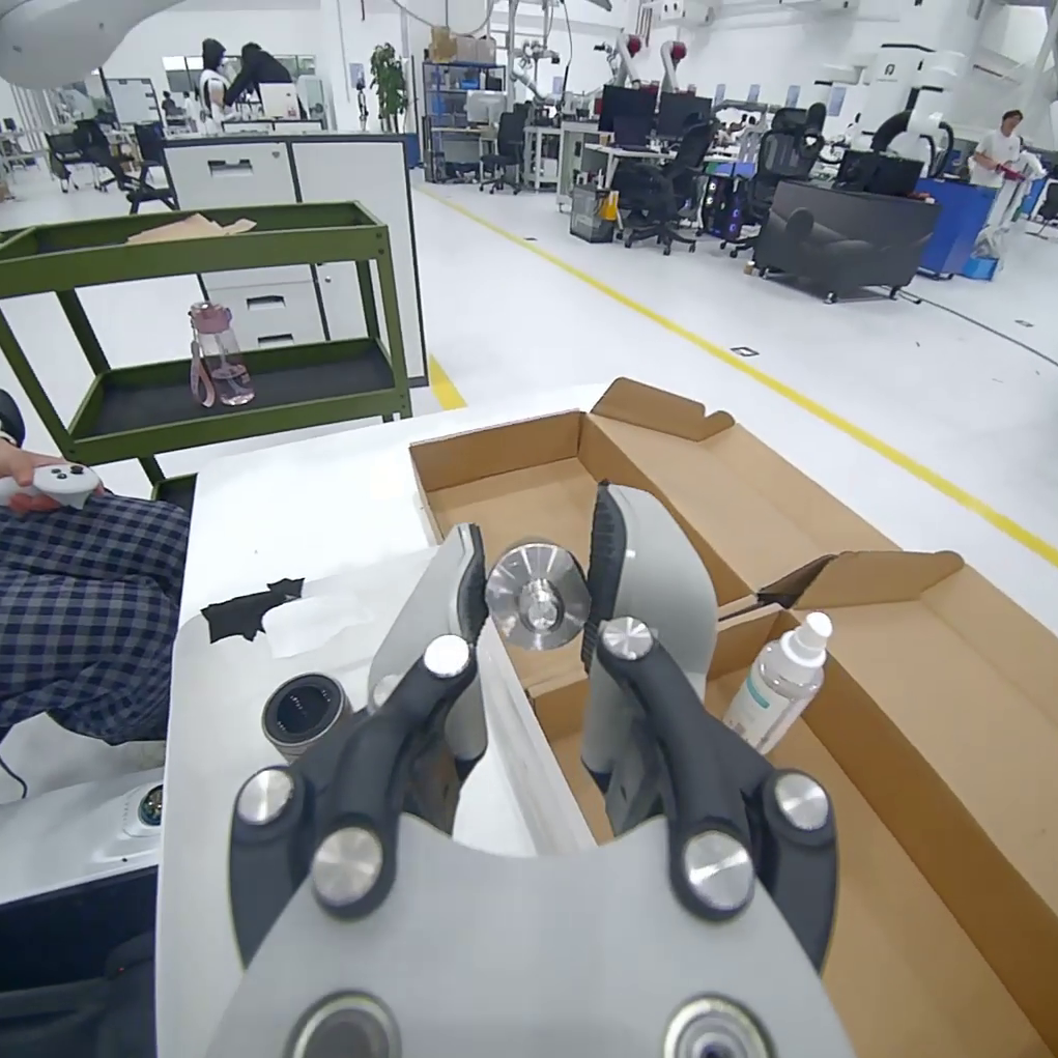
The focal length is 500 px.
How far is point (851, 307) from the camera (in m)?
3.299
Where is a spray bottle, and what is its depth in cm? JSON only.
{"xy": [775, 680], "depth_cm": 30.2}
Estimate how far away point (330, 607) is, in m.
0.372
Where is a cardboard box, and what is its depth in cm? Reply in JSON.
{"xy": [1050, 746], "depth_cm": 34.9}
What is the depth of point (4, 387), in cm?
203.5
